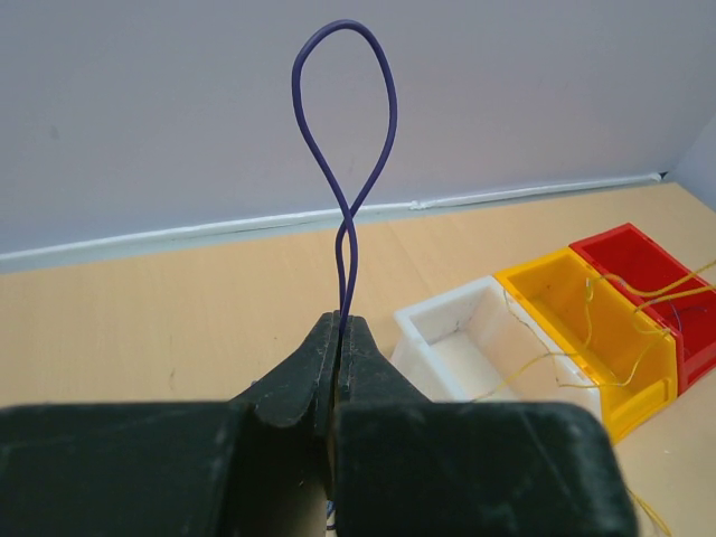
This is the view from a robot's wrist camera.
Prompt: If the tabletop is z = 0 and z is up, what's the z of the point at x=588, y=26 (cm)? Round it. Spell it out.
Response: Twenty-four centimetres.

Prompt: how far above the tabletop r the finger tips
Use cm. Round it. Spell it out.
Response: Twenty-five centimetres.

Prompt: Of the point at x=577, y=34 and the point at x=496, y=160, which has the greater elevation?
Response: The point at x=577, y=34.

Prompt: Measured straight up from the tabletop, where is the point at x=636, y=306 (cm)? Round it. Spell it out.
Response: Eight centimetres.

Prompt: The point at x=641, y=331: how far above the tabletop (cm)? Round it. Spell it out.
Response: Six centimetres.

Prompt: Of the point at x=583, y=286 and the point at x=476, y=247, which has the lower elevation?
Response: The point at x=476, y=247.

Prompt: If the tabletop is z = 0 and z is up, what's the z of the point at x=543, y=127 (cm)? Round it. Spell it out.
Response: Eleven centimetres.

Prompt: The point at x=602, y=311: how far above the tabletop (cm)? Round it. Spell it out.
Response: Five centimetres.

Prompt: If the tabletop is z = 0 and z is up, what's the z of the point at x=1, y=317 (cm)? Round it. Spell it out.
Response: Zero centimetres.

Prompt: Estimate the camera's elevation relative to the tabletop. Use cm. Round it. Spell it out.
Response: Thirty-seven centimetres.

